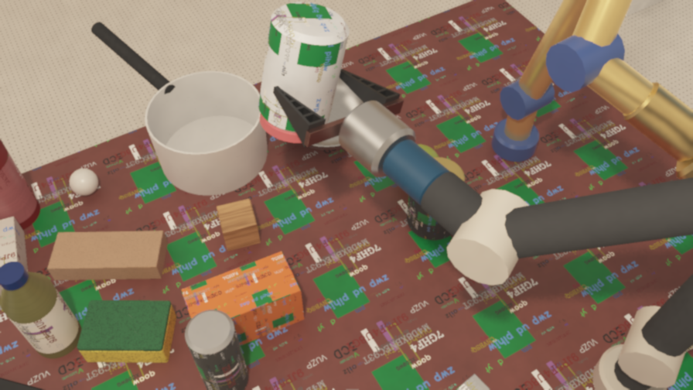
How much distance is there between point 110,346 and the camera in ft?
2.70

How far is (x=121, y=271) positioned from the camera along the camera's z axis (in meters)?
0.91

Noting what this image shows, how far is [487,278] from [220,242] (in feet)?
1.52

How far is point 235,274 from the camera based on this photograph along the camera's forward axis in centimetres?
84.3

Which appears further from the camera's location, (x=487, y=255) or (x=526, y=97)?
(x=526, y=97)

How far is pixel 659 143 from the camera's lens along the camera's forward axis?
0.70 meters

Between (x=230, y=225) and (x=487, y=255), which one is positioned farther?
(x=230, y=225)

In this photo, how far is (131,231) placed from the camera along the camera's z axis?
0.94 meters

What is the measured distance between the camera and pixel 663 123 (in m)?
0.68

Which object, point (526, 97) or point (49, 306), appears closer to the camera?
point (49, 306)

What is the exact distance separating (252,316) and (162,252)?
0.615 ft

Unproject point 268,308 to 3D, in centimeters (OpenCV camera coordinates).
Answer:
(-9.4, 13.7, 82.7)

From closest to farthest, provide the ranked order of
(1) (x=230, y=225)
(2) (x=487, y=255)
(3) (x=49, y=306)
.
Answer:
(2) (x=487, y=255) < (3) (x=49, y=306) < (1) (x=230, y=225)

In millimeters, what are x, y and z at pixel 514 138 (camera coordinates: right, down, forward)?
(253, -84, 1029)

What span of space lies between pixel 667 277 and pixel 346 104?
21.35 inches

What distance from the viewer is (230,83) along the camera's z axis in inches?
41.42

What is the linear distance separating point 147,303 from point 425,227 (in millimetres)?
378

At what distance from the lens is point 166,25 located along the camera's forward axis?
2.25m

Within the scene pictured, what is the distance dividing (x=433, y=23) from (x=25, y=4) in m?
1.68

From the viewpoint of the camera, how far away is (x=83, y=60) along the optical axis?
7.030ft

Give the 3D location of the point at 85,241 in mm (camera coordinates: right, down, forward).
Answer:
(-356, 63, 930)

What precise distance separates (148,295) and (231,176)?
0.21 meters

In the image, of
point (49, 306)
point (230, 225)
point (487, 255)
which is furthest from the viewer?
point (230, 225)
